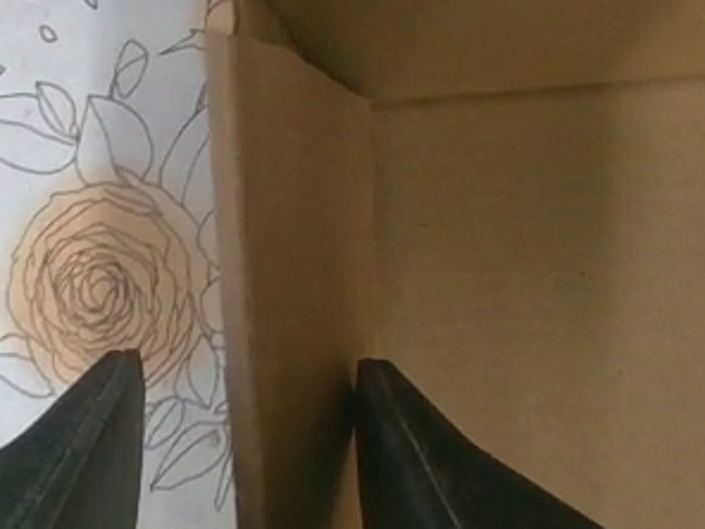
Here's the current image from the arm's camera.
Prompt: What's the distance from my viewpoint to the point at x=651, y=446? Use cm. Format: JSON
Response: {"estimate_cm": 16.6}

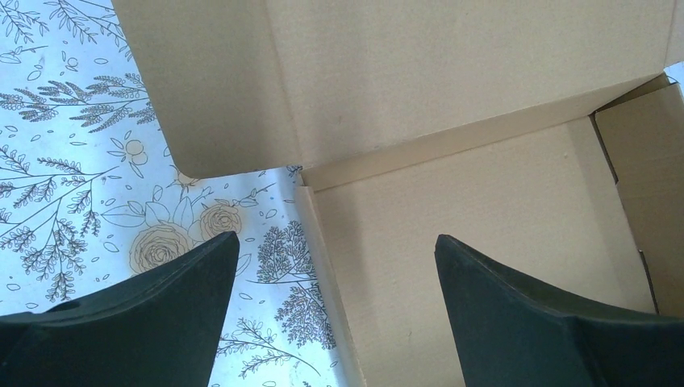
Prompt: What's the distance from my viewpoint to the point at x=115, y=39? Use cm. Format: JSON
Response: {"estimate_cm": 22.9}

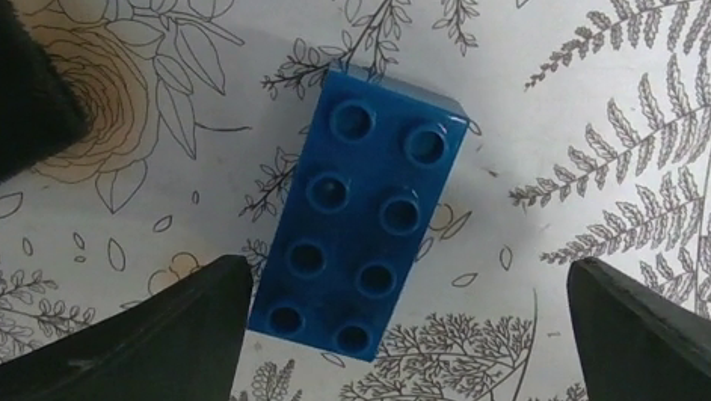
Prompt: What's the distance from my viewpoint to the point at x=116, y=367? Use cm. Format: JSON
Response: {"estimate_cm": 8.8}

